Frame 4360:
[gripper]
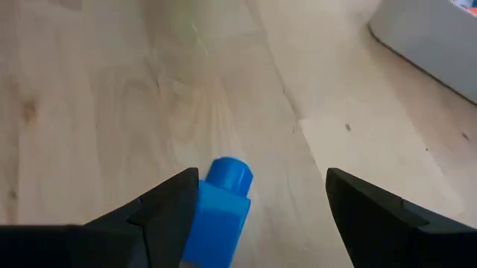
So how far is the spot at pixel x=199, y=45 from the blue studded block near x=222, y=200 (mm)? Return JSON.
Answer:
{"value_mm": 144}
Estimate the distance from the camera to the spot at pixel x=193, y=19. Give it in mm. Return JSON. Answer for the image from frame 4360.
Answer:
{"value_mm": 219}
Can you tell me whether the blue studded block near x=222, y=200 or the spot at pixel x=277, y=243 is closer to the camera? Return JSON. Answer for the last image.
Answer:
{"value": "blue studded block near x=222, y=200"}
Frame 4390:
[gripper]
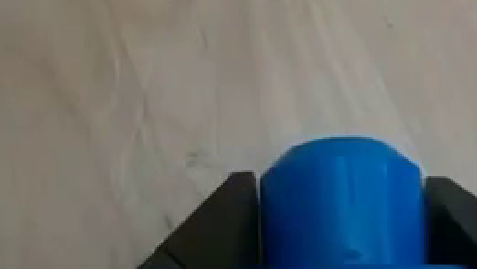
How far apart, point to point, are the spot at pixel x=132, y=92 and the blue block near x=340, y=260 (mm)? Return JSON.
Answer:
{"value_mm": 49}
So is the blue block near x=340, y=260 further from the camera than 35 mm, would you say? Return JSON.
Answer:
{"value": true}
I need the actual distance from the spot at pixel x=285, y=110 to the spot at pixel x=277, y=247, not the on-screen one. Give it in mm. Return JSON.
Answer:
{"value_mm": 28}
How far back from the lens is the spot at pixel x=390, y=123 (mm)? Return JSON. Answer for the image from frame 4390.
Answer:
{"value_mm": 105}
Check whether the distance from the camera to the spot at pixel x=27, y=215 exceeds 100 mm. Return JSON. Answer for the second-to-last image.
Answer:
{"value": true}
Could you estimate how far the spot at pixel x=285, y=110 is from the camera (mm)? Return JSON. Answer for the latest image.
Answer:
{"value_mm": 106}
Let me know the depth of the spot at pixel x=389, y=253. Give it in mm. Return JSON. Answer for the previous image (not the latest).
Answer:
{"value_mm": 66}
